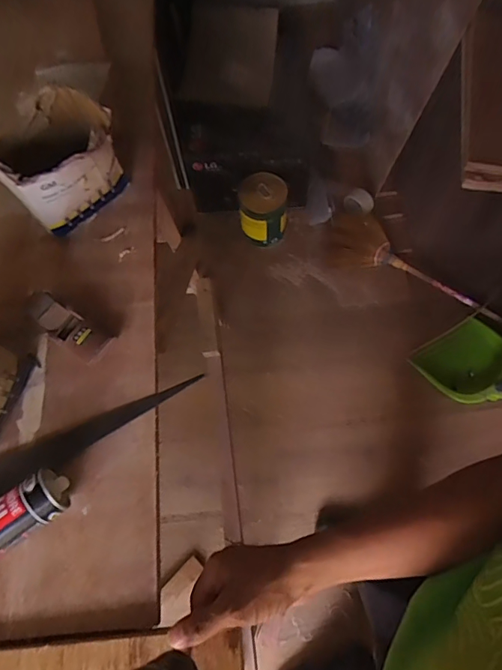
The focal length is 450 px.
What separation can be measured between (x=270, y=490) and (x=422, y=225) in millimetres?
992

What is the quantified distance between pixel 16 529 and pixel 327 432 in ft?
3.35

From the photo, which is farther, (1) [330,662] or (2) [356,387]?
(2) [356,387]

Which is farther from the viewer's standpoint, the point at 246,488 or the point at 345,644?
the point at 246,488

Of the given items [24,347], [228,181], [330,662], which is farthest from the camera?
[228,181]

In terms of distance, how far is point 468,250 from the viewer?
5.073 feet

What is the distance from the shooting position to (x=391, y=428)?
132.7 cm

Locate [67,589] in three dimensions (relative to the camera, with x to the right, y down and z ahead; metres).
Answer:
(-0.178, 0.247, 0.433)

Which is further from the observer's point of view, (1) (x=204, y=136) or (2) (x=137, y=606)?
(1) (x=204, y=136)

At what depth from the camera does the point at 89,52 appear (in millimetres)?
699

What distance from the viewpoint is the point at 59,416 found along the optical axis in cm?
49.9

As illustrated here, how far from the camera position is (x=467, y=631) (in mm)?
318

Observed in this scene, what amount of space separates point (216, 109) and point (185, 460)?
107.5cm

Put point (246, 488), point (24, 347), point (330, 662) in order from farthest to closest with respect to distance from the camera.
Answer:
point (246, 488), point (330, 662), point (24, 347)

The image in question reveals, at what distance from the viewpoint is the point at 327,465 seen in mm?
1298

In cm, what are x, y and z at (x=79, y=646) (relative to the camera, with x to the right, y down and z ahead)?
(-15.4, 28.1, 40.2)

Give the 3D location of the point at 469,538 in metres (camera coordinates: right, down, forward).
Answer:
(0.177, 0.165, 0.362)

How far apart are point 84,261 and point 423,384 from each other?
44.24 inches

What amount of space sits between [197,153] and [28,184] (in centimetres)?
95.7

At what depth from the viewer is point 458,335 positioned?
137.7 centimetres

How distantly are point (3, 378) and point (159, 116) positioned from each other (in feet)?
3.54

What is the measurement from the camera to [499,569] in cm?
30.3

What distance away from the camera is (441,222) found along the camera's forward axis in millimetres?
1505
